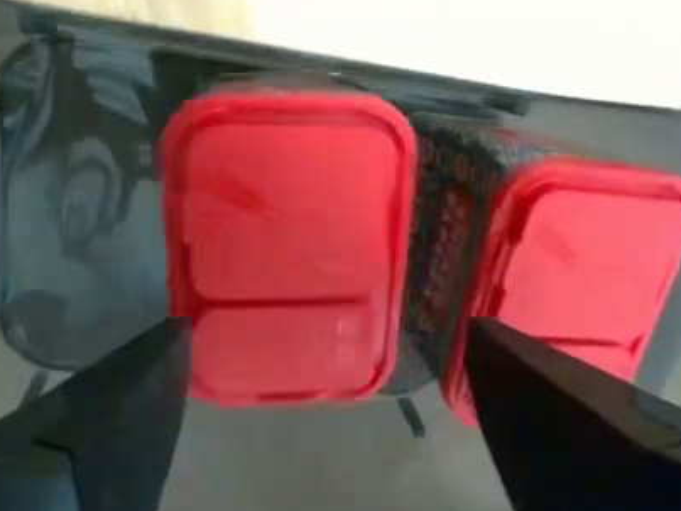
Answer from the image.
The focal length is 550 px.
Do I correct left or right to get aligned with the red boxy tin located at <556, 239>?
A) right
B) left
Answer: A) right
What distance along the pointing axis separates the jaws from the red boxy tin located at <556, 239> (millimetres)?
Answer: 13 millimetres
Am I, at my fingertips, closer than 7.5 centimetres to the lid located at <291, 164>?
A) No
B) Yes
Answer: B) Yes
